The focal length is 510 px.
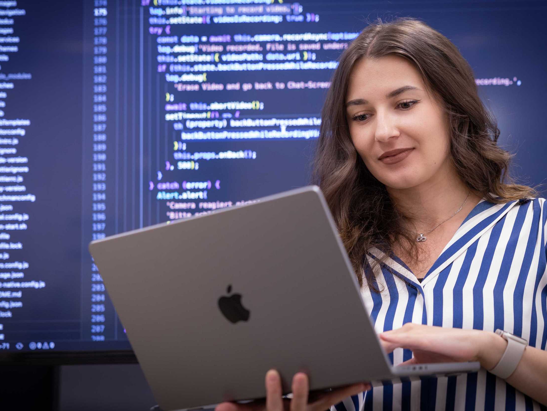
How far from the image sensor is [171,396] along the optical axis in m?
0.87

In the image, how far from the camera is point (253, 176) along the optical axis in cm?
178

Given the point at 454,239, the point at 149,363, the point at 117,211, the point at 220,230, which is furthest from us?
the point at 117,211

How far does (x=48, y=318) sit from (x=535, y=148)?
1.76 metres

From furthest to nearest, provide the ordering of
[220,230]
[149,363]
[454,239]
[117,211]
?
1. [117,211]
2. [454,239]
3. [149,363]
4. [220,230]

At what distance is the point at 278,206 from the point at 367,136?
562mm

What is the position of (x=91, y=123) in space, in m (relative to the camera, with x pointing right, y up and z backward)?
(-0.65, 0.29, -1.81)

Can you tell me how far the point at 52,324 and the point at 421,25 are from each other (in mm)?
1492

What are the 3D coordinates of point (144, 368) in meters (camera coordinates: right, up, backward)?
(-0.22, -0.28, -0.87)

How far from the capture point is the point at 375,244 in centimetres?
121

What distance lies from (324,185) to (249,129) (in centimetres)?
55

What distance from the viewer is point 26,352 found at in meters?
1.73

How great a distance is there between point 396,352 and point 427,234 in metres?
0.32

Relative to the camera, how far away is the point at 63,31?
72.5 inches

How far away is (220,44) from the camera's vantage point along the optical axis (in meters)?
1.82

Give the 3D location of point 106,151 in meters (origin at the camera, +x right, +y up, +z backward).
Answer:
(-0.59, 0.19, -1.80)

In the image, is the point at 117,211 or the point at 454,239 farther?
the point at 117,211

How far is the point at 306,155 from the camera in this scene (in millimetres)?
1787

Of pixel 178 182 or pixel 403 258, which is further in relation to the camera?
pixel 178 182

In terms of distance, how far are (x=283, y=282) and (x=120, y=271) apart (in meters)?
0.29

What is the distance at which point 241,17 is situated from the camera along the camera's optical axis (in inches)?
71.8

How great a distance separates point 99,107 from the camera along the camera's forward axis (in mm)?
1819

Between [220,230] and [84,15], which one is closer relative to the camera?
[220,230]
